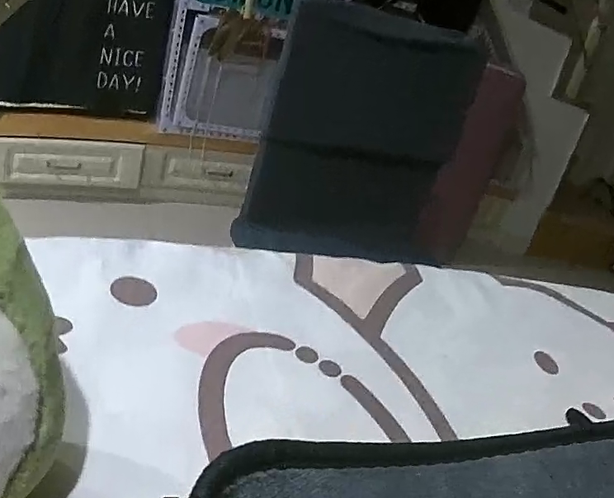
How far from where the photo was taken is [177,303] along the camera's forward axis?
0.313 m

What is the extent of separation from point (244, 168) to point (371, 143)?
3.163ft

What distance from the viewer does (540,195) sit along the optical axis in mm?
2431

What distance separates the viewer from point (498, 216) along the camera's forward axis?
2431 mm

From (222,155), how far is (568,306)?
5.212 ft

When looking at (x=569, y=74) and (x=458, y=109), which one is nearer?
(x=458, y=109)

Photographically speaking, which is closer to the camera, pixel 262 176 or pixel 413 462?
pixel 413 462

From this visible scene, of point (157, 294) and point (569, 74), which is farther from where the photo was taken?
point (569, 74)

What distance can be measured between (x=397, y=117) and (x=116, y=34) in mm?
1024

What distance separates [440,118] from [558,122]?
1387 millimetres

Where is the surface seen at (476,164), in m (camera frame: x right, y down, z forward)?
(0.559, -0.290, 1.970)

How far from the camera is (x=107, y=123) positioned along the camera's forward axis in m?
1.821

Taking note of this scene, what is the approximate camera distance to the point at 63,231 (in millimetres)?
1683

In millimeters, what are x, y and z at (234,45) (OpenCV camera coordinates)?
(-192, -609, 1759)

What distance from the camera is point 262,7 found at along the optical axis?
5.661 ft

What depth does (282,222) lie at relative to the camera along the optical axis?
111.5 cm

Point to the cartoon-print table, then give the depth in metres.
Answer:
(363, 329), 0.345 metres

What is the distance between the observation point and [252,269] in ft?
1.191
